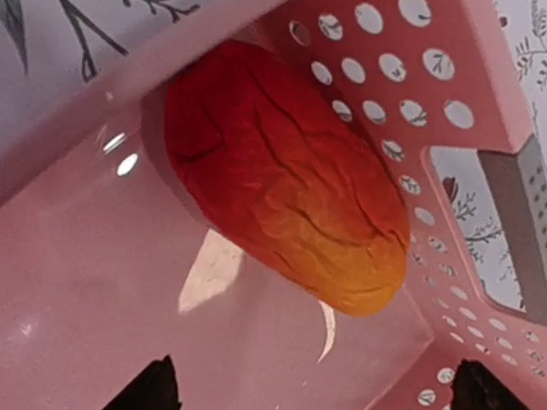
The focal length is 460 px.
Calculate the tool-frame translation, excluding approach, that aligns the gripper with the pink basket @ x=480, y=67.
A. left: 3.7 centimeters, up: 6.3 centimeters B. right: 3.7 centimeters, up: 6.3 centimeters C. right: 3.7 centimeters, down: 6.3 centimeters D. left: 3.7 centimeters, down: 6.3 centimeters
B
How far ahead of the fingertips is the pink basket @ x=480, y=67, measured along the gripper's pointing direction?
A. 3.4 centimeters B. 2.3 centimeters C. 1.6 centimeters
A
